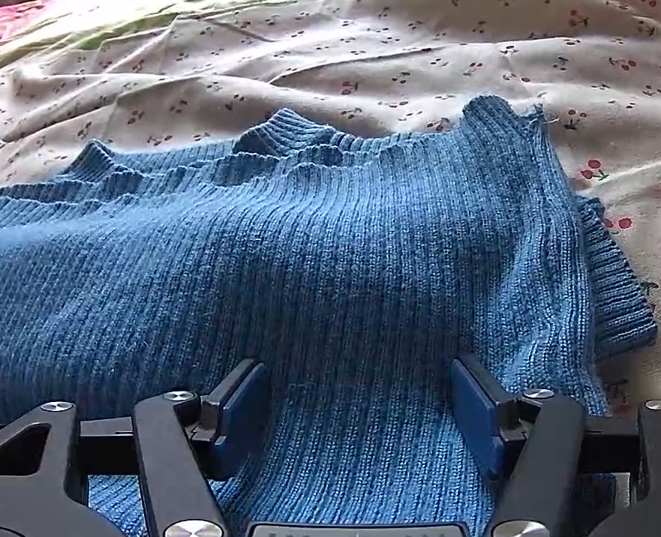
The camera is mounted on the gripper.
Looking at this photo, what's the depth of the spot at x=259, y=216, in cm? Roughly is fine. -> ~20 centimetres.
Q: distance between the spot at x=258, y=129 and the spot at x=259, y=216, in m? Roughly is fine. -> ~0.10 metres.
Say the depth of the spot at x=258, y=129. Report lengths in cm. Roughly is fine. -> ~28 centimetres.
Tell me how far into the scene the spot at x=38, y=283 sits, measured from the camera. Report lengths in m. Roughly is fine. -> ~0.20 metres.
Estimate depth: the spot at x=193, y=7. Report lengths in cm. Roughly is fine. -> ~58 centimetres.
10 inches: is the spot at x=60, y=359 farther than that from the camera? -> No.
